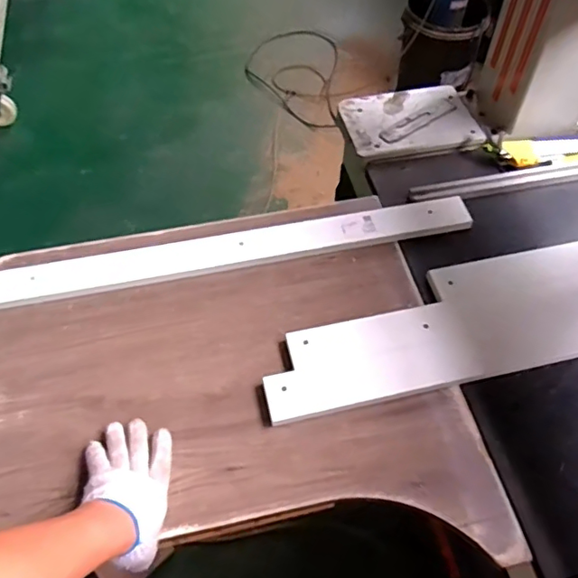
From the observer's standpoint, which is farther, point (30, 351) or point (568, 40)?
point (568, 40)

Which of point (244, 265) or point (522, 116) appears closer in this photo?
point (244, 265)

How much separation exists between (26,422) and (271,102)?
1.991 meters

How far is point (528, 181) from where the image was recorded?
0.988 metres

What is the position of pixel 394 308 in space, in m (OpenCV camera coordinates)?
(0.158, 0.029, 0.821)

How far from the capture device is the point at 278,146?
2.236 metres

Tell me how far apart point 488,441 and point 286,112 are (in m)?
1.959

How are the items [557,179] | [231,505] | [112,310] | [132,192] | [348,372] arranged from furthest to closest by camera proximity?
1. [132,192]
2. [557,179]
3. [112,310]
4. [348,372]
5. [231,505]

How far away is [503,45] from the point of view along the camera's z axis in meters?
1.023

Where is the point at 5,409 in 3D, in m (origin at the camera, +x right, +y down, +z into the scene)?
(-0.381, 0.163, 0.744)

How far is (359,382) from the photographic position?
74.3cm

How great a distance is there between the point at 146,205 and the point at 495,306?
1624 mm

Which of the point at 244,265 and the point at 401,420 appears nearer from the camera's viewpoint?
the point at 401,420

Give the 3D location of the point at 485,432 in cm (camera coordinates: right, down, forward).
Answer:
(25.9, 18.8, 71.5)

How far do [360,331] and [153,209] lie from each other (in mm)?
1544

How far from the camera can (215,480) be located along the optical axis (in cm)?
68.7

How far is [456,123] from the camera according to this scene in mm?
1071

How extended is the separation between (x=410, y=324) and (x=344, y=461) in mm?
223

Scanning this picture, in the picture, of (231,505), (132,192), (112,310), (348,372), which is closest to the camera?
(231,505)

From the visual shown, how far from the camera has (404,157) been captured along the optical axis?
1.005 meters

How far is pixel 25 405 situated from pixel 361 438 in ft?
1.490

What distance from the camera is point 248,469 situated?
2.301 feet

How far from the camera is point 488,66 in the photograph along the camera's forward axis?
1075 millimetres
